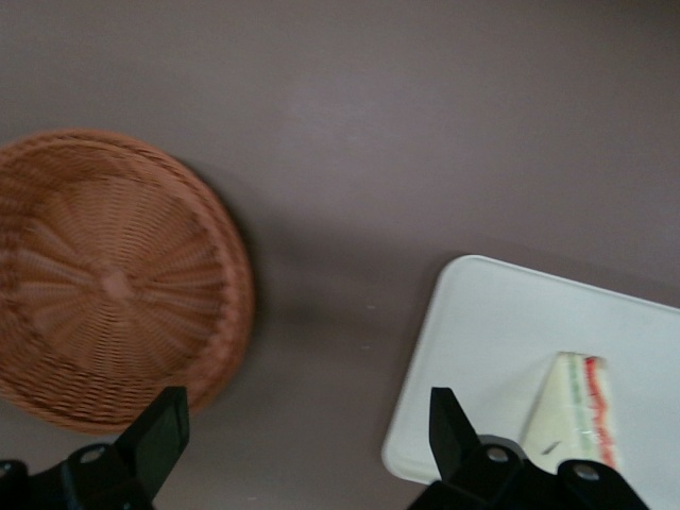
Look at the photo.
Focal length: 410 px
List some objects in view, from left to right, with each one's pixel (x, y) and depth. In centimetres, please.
- brown wicker basket: [124, 278], 41.7 cm
- white plastic tray: [492, 332], 43.4 cm

